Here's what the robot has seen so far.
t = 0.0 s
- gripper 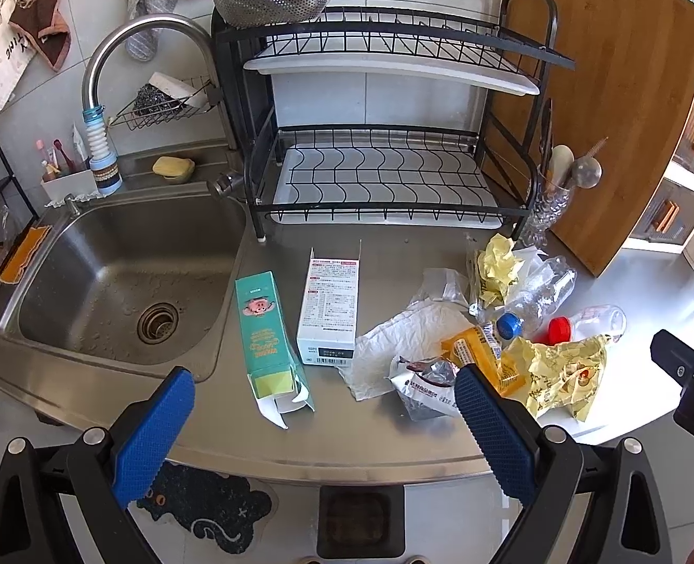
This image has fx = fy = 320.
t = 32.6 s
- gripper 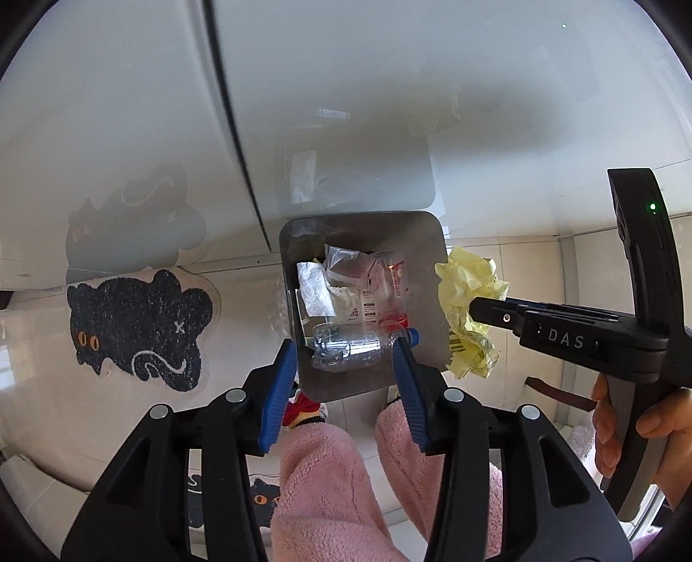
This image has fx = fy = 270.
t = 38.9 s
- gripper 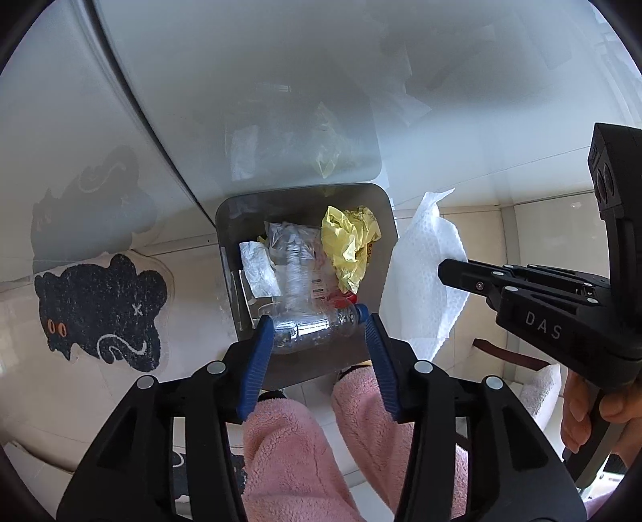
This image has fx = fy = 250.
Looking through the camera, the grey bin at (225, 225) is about 9.9 inches away.
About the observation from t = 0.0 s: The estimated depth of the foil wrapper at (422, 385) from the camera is 11.3 inches.
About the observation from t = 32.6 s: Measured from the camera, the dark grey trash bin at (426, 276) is 13.7 inches away.
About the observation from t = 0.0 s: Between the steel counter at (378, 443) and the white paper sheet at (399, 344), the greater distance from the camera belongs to the white paper sheet.
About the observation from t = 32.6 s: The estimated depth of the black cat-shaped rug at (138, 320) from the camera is 21.0 inches.
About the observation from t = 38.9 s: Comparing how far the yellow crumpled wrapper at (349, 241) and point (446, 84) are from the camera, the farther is the yellow crumpled wrapper at (349, 241).
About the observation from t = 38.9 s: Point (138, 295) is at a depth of 19.4 inches.
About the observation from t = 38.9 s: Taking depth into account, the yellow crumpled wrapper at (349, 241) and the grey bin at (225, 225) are 5.6 inches apart.
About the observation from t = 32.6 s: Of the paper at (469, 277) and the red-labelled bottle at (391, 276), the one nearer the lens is the paper.
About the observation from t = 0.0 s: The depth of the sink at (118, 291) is 27.3 inches.
